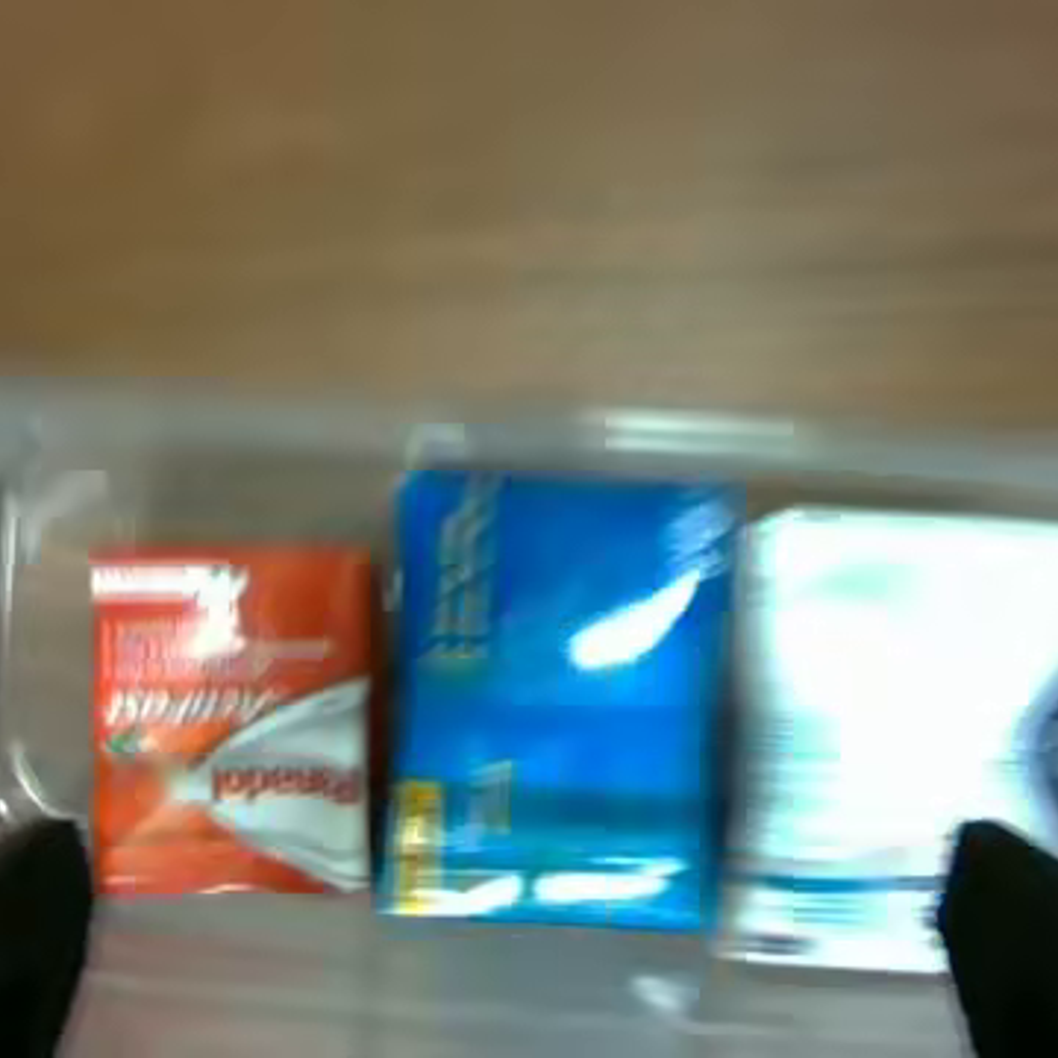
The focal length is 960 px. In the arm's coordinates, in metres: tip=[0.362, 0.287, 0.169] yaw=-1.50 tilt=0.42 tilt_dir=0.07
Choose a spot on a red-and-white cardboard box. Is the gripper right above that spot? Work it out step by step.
Red-and-white cardboard box: pixel (233, 721)
Spot straight below the gripper: (504, 665)
Offset right in the image: about -0.066 m
Offset up in the image: about -0.014 m
Image right, in the arm's axes = (cos(yaw), sin(yaw)) = (cos(-1.50), sin(-1.50)) = (0.071, -0.997)
Image up, in the arm's axes = (-sin(yaw), cos(yaw)) = (0.997, 0.071)
Move = offset right * image right + offset up * image up = -0.066 * (0.071, -0.997) + (-0.014) * (0.997, 0.071) = (-0.019, 0.065) m
Goal = tip + move = (0.362, 0.287) + (-0.019, 0.065) = (0.343, 0.352) m
Length of the move = sqrt((-0.019)^2 + 0.065^2) = 0.068 m
Lined up (within 0.02 m)? 0.068 >= 0.02, so no
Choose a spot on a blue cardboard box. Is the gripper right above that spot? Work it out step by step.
Blue cardboard box: pixel (556, 706)
Spot straight below the gripper: (504, 665)
Offset right in the image: about 0.012 m
Offset up in the image: about -0.010 m
Image right, in the arm's axes = (cos(yaw), sin(yaw)) = (cos(-1.50), sin(-1.50)) = (0.071, -0.997)
Image up, in the arm's axes = (-sin(yaw), cos(yaw)) = (0.997, 0.071)
Move = offset right * image right + offset up * image up = 0.012 * (0.071, -0.997) + (-0.010) * (0.997, 0.071) = (-0.009, -0.013) m
Goal = tip + move = (0.362, 0.287) + (-0.009, -0.013) = (0.353, 0.274) m
Length of the move = sqrt((-0.009)^2 + (-0.013)^2) = 0.016 m
Lined up (within 0.02 m)? 0.016 < 0.02, so yes
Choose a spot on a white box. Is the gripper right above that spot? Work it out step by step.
White box: pixel (909, 721)
Spot straight below the gripper: (504, 665)
Offset right in the image: about 0.094 m
Offset up in the image: about -0.011 m
Image right, in the arm's axes = (cos(yaw), sin(yaw)) = (cos(-1.50), sin(-1.50)) = (0.071, -0.997)
Image up, in the arm's axes = (-sin(yaw), cos(yaw)) = (0.997, 0.071)
Move = offset right * image right + offset up * image up = 0.094 * (0.071, -0.997) + (-0.011) * (0.997, 0.071) = (-0.004, -0.094) m
Goal = tip + move = (0.362, 0.287) + (-0.004, -0.094) = (0.358, 0.193) m
Length of the move = sqrt((-0.004)^2 + (-0.094)^2) = 0.094 m
Lined up (within 0.02 m)? 0.094 >= 0.02, so no
